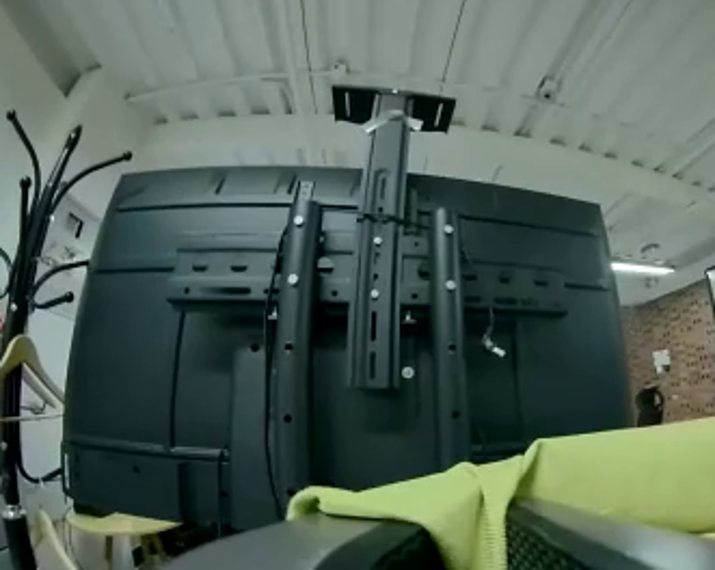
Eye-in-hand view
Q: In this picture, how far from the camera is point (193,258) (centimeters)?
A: Roughly 55.0 cm from the viewpoint.
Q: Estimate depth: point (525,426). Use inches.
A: Maybe 19.0 in.
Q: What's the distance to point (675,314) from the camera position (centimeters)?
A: It's about 285.1 cm away.
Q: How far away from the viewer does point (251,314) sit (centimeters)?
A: 56.5 cm from the camera.
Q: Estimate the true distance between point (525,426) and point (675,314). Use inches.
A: I'd say 171.8 in.
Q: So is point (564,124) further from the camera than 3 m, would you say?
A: no
